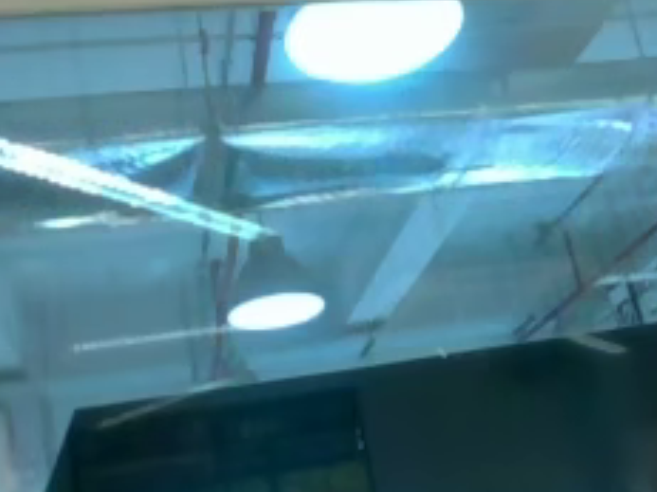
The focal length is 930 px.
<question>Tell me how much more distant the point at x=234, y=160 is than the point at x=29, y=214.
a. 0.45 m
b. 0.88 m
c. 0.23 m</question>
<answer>c</answer>
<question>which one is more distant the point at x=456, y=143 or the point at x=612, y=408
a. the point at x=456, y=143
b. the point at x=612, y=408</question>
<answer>a</answer>
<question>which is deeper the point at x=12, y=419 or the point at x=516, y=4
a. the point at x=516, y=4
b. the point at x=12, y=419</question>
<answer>a</answer>
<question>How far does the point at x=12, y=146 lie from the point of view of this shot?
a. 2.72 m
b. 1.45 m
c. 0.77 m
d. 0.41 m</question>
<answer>b</answer>
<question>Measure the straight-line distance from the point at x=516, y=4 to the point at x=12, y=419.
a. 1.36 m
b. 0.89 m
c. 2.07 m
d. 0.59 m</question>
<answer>b</answer>
